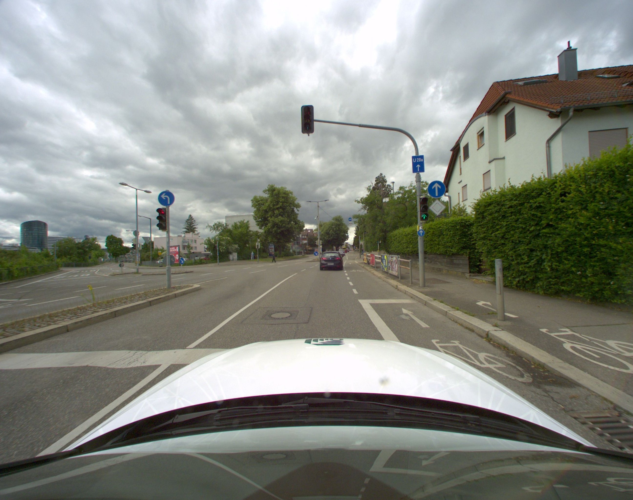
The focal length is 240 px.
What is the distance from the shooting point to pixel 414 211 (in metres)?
19.6

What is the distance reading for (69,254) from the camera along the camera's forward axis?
5896 centimetres

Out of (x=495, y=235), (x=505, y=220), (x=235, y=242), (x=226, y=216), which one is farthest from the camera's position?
(x=226, y=216)

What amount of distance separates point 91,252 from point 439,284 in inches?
4154

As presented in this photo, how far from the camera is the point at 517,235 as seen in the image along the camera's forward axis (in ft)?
21.0

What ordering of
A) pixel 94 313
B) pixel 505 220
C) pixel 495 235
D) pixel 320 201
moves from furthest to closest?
pixel 320 201 → pixel 495 235 → pixel 505 220 → pixel 94 313

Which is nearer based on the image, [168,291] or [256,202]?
[168,291]

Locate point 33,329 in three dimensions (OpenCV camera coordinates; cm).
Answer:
(-539, 149, 443)

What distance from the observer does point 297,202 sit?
49097mm

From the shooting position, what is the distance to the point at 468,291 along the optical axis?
733 centimetres

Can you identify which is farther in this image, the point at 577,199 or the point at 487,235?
the point at 487,235

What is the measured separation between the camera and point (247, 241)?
4936 cm

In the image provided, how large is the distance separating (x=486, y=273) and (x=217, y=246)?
121 feet

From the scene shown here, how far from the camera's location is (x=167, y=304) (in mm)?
7118

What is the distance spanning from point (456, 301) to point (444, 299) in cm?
31

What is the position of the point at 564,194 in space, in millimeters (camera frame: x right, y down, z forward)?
(5464, -1200, 5318)

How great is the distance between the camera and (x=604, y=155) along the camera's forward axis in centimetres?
475

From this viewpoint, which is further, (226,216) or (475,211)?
(226,216)

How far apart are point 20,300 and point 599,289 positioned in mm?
18532

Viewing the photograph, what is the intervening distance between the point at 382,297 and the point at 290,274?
8569mm

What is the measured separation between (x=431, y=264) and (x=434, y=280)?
410 cm

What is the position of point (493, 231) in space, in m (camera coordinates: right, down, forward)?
(5.40, -0.52, 7.43)

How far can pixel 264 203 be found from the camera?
156ft
